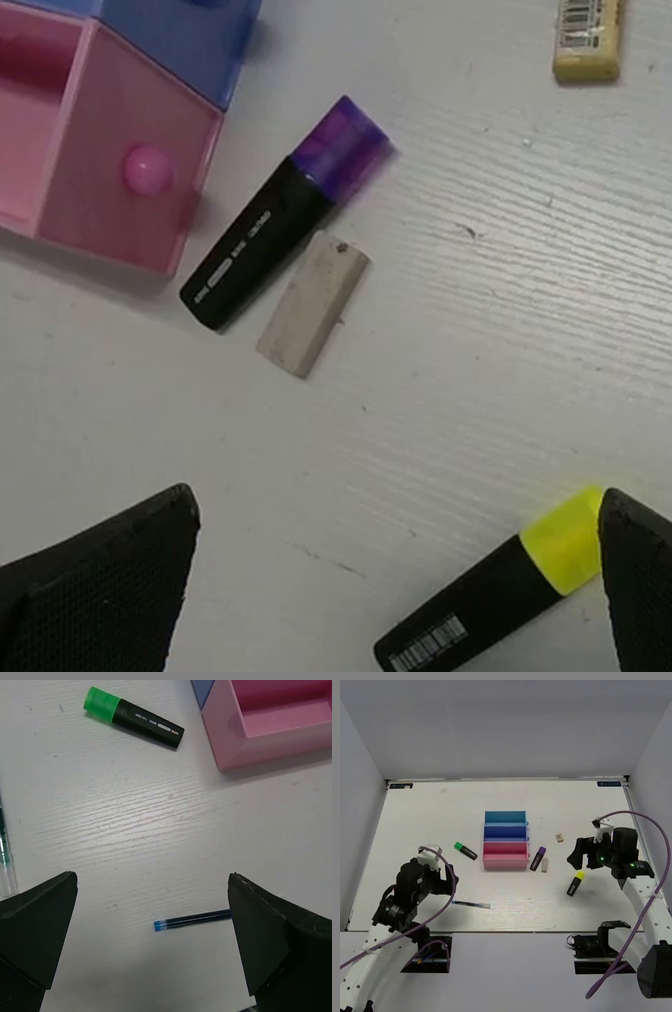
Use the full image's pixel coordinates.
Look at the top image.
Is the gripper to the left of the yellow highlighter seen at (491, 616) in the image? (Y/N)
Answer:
Y
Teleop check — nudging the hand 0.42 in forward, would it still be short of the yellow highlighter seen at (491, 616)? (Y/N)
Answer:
Y
